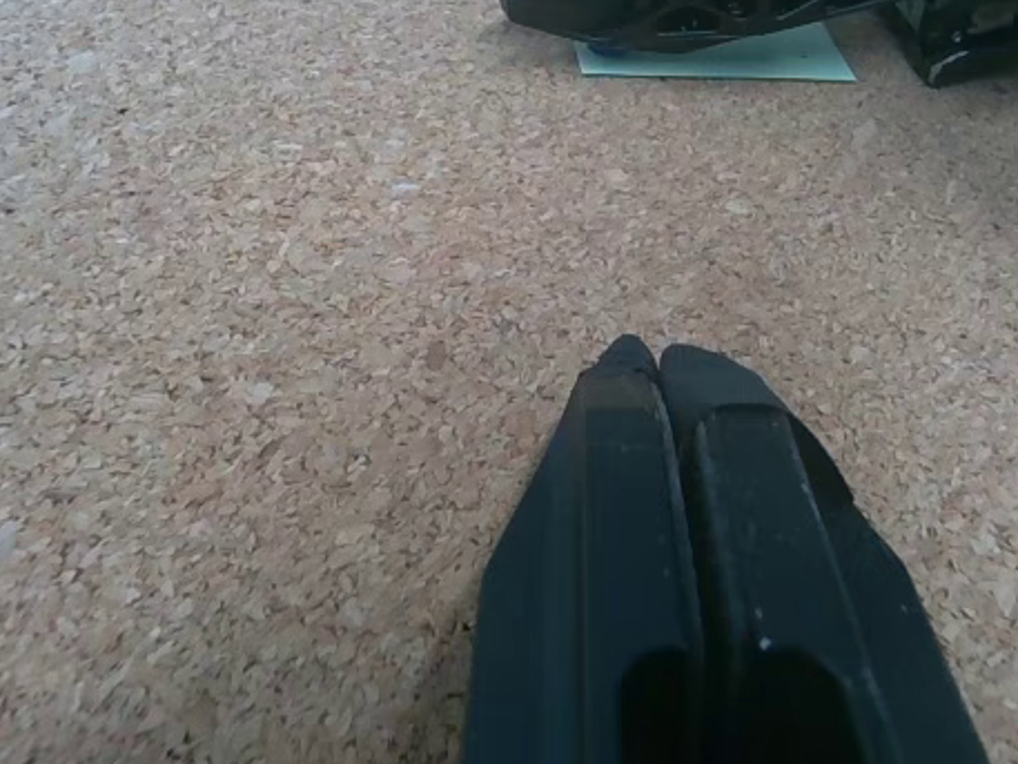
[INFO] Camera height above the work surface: 3.5 inches
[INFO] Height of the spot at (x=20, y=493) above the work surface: 0.0 inches
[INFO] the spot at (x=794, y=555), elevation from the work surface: 1.2 inches
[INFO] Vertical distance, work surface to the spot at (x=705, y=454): 1.1 inches
